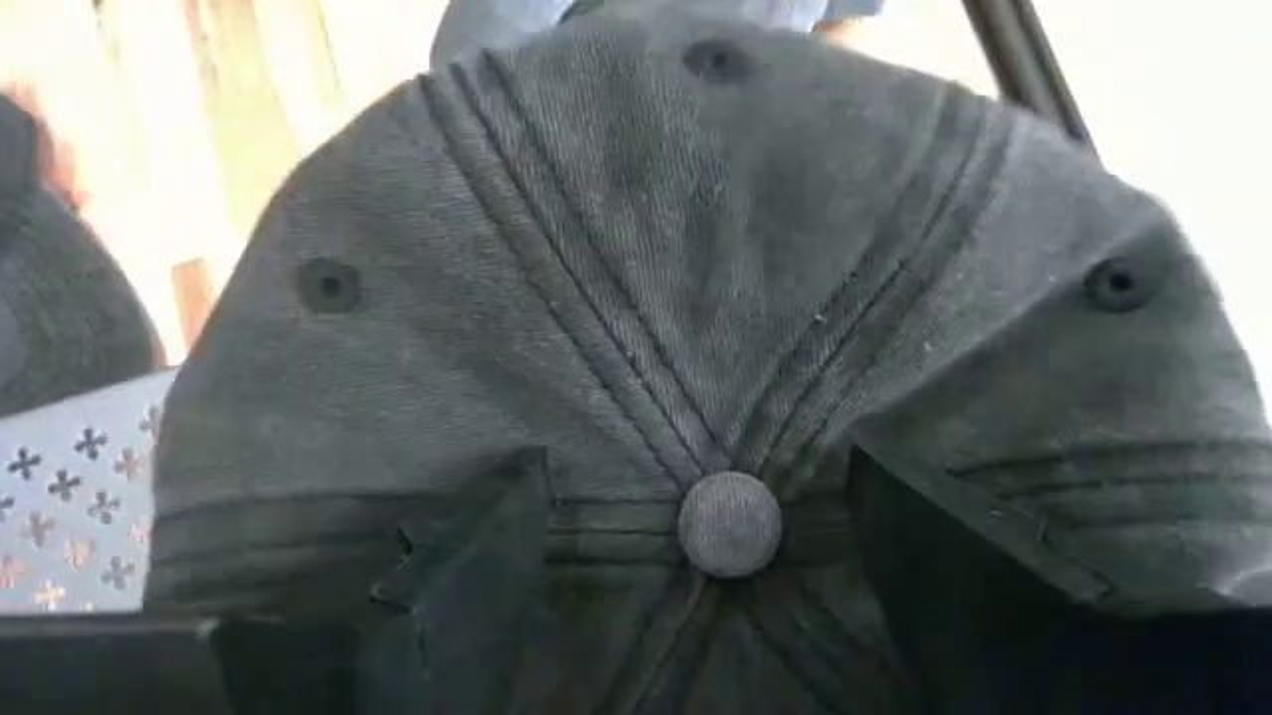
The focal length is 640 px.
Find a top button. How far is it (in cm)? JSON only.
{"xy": [730, 521], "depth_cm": 10.2}
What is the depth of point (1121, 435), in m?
0.104
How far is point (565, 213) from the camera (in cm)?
11.4
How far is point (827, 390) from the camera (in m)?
0.109
